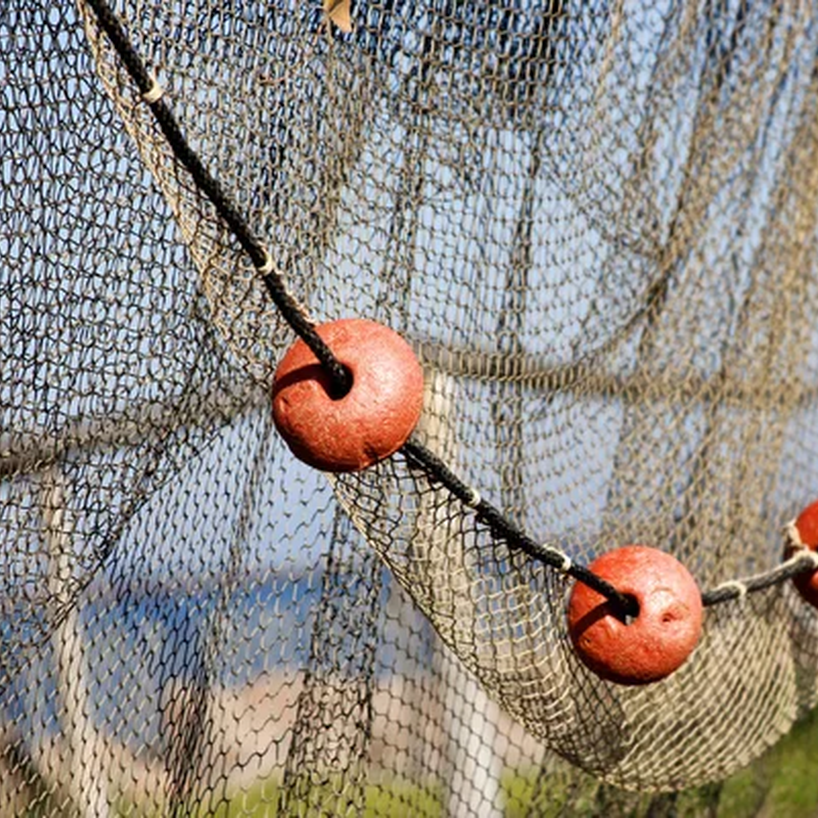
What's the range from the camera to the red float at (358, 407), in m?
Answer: roughly 1.15 metres
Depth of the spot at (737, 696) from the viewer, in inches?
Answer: roughly 63 inches
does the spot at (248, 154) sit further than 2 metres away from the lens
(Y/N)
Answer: N
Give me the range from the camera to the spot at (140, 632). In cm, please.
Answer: roughly 137 centimetres
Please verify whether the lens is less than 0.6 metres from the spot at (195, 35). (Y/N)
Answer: N
